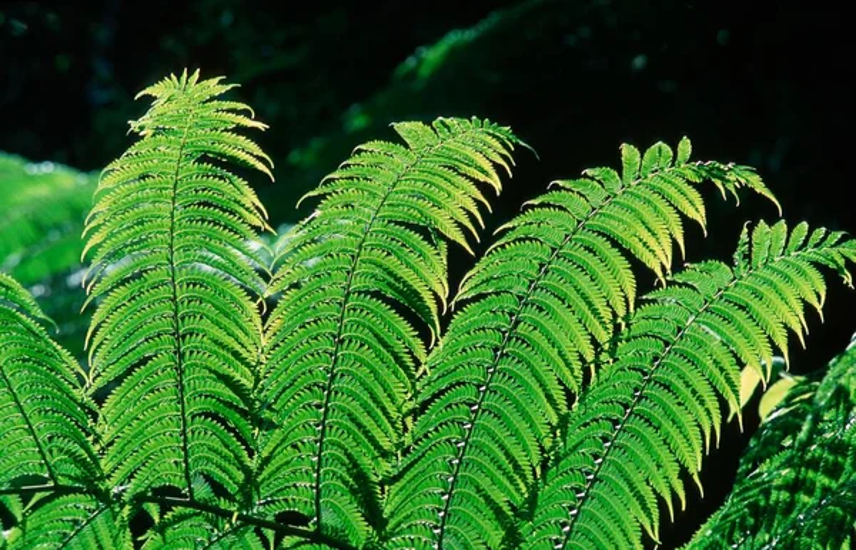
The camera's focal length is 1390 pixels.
Is distance camera to the pinna of fern frond seen at [367, 311] smaller than 2 m?
(a) No
(b) Yes
Answer: b
I need to know if the fern leaflet seen at [179, 295] is closer than 2.9 m to the camera.
(a) No
(b) Yes
Answer: b
The fern leaflet seen at [179, 295] to the pinna of fern frond seen at [367, 311], how far?
(a) 0.06 m
(b) 0.03 m
(c) 0.19 m
(d) 0.10 m
Answer: c
Estimate depth: pixel [203, 345].
(a) 0.88 m
(b) 1.39 m
(c) 0.55 m
(d) 2.20 m
Answer: b
What distance separates pixel [355, 371] from pixel [203, 345]?
(a) 0.15 m
(b) 0.08 m
Answer: a
Give the depth of pixel [823, 452] relative to the camera.
(a) 5.79 m
(b) 2.81 m
(c) 1.36 m
Answer: c
